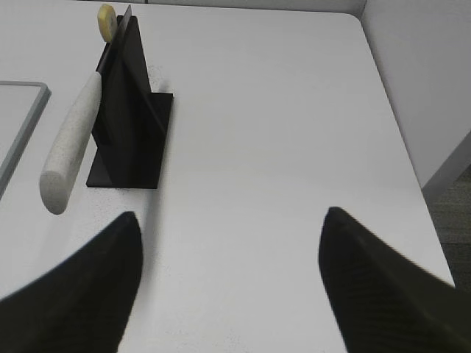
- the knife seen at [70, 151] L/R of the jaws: left
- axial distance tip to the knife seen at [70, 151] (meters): 0.13
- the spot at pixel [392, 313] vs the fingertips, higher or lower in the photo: lower
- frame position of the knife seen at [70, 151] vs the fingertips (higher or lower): higher
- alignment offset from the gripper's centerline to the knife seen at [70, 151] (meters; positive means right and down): [-0.11, 0.02]
